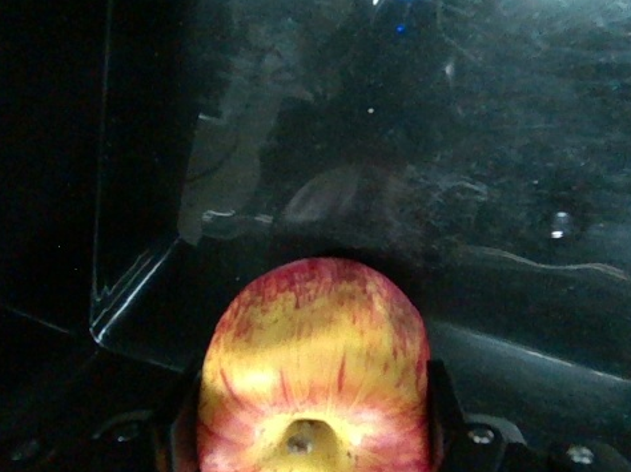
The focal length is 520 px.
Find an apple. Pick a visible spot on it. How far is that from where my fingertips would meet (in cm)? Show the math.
Where the fingertips would meet: at (318, 399), depth ~ 16.4 cm
Apple: at (314, 406), depth ~ 12.2 cm
Ahead = object depth - fingertip depth = 12.2 - 16.4 = -4.2 cm
Right of the fingertips ~ 0.2 cm
Down from the fingertips ~ -1.5 cm
Total distance = sqrt(ahead**2 + right**2 + down**2) = sqrt((-4.2)**2 + 0.2**2 + (-1.5)**2) = 4.5 cm
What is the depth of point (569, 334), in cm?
17.5
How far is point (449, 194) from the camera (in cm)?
16.1
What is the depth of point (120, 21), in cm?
15.2
